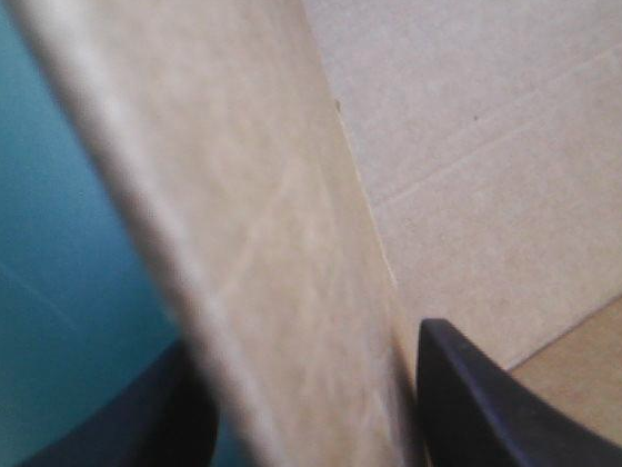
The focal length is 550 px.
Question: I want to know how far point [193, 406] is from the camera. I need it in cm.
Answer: 10.1 cm.

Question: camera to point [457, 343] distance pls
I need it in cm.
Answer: 10.4 cm.

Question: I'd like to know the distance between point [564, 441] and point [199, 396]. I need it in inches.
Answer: 2.4 in.

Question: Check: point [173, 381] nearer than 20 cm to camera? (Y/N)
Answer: Y.

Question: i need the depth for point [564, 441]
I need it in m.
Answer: 0.072 m.

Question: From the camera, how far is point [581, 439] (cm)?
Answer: 7.3 cm.

